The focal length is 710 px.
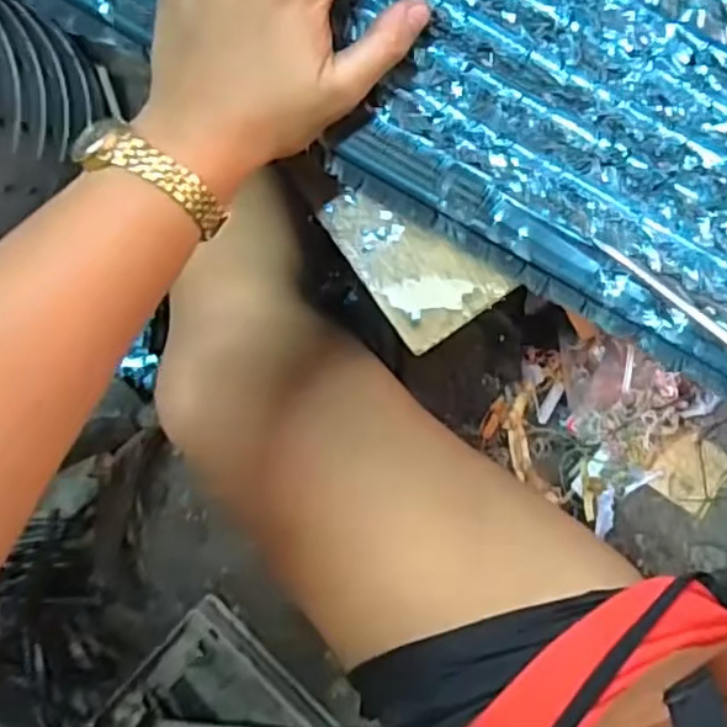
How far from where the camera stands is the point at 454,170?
32.0 cm

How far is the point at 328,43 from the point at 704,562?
610mm

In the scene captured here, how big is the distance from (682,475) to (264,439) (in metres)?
0.41

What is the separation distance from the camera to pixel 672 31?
0.27 metres

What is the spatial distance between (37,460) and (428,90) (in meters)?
0.21

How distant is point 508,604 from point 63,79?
1.887 feet

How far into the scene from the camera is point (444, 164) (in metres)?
0.32

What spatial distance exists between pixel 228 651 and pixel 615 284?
622 millimetres

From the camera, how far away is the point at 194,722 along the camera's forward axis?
32.47 inches

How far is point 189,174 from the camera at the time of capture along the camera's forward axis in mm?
295

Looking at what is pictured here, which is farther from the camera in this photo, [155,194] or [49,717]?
[49,717]

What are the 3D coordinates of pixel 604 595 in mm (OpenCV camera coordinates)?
(156, 140, 464)

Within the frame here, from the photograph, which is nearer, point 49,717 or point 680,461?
point 680,461

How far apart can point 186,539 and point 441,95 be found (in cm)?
63.6

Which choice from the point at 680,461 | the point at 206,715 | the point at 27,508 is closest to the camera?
the point at 27,508

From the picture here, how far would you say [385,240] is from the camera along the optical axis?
1.211 feet

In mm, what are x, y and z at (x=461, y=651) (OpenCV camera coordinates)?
(64, 157, 452)

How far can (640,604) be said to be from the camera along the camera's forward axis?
0.46 m

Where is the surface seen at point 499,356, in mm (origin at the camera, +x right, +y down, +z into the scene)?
(134, -11, 675)

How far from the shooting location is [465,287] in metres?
0.36

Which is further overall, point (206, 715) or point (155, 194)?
point (206, 715)

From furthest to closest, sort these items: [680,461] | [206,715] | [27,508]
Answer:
[206,715]
[680,461]
[27,508]

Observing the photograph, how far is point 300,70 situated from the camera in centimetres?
29.3
